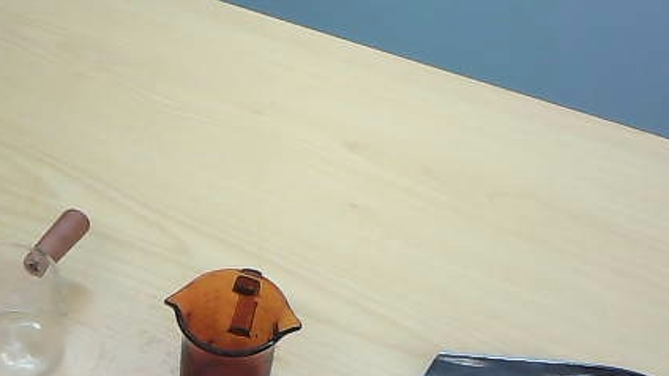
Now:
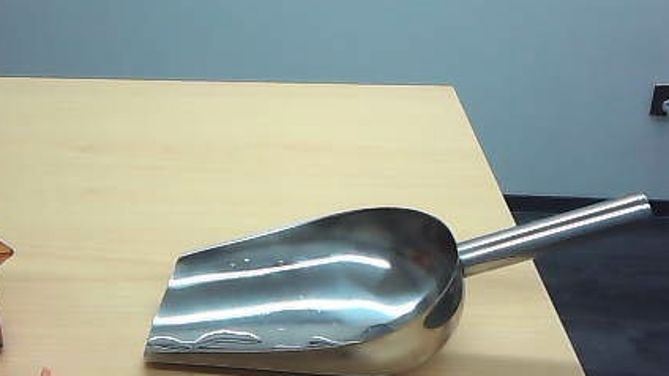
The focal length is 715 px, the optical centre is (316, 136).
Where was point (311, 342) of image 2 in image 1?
out of view
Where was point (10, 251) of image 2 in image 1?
[298, 325]
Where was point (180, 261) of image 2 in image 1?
[436, 360]
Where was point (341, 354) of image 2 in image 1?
out of view
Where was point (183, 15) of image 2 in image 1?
out of view
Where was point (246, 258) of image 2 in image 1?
out of view
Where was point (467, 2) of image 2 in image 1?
out of view
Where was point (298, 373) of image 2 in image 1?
out of view
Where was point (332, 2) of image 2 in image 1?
out of view
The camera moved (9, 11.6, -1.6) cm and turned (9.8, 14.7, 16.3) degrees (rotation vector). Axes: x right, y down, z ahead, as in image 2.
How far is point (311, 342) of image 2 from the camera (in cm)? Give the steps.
In image 1: out of view, so can't triangulate
Depth ≈ 36.5 cm
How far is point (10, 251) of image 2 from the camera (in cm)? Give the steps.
In image 1: (298, 325)
Lens distortion: small
Corrected for the turn = (298, 325) rotated by (-9.8, -14.7, -16.3) degrees = (183, 495)
Parallax in y = 495 - 251 = 244 px
Pixels from centre = 495 - 136 = 359 px
Depth = (focal length × move down - pixels from centre × move ahead) / parallax = (715 × 11.6 - 359 × (-1.6)) / 244 = (8294 - (-574.4)) / 244 = 8868.4 / 244 = 36.3 cm
